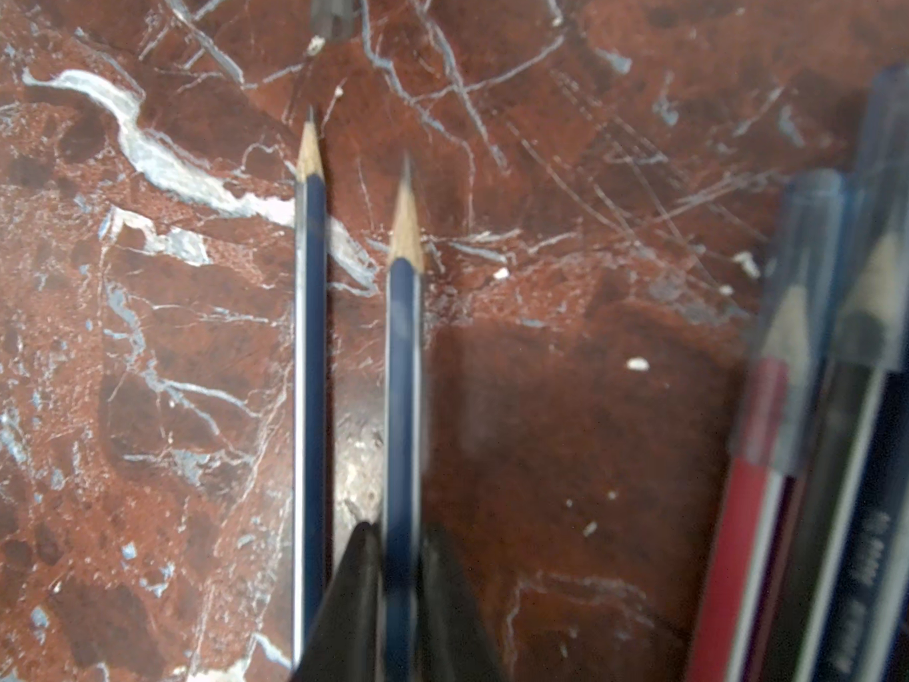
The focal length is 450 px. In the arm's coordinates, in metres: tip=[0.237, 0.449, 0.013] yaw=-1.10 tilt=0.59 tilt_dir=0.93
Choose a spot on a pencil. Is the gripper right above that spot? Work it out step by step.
Pencil: pixel (310, 189)
Where the gripper would land: (399, 542)
Error right in the picture: about -0.020 m
Error up in the picture: about 0.071 m
Picture right, in the arm's axes = (cos(yaw), sin(yaw)) = (cos(-1.10), sin(-1.10)) = (0.454, -0.891)
Picture up, in the arm's axes = (-sin(yaw), cos(yaw)) = (0.891, 0.454)
Move = error right * picture right + error up * picture up = -0.020 * (0.454, -0.891) + 0.071 * (0.891, 0.454) = (0.054, 0.050) m
New position = tip + move = (0.237, 0.449) + (0.054, 0.050) = (0.291, 0.499) m
Length of the move = sqrt(0.054^2 + 0.050^2) = 0.074 m
Lined up (within 0.02 m)? 0.074 >= 0.02, so no
